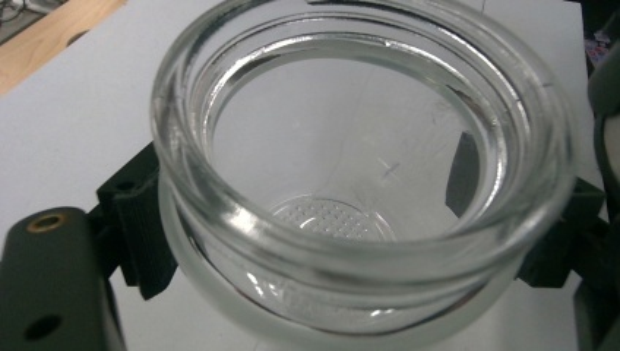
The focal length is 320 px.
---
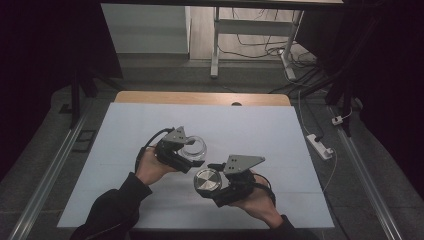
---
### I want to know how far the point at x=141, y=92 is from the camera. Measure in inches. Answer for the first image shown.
11.4in

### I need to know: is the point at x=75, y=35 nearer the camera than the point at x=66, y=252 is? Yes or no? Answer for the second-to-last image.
No

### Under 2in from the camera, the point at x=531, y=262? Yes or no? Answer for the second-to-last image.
No

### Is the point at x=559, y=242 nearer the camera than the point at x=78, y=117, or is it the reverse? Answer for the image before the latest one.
The point at x=559, y=242

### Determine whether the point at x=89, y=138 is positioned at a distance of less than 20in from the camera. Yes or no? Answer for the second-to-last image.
Yes

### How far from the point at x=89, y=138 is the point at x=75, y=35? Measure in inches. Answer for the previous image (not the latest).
7.5in

